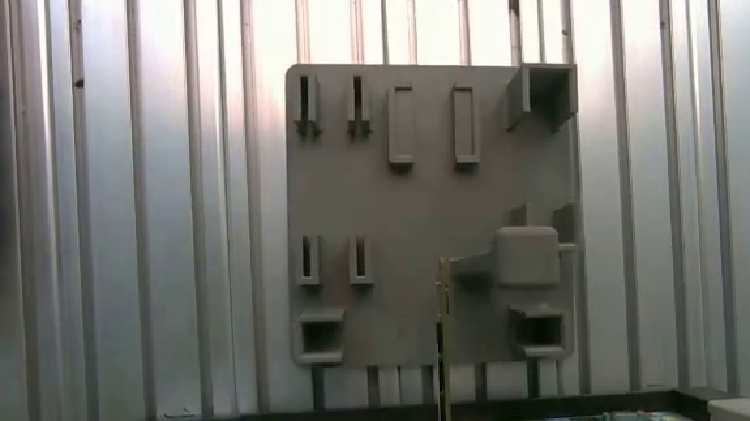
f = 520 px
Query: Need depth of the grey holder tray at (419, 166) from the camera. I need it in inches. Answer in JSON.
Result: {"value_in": 14.7}
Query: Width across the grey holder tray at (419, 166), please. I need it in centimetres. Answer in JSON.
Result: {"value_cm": 19.9}
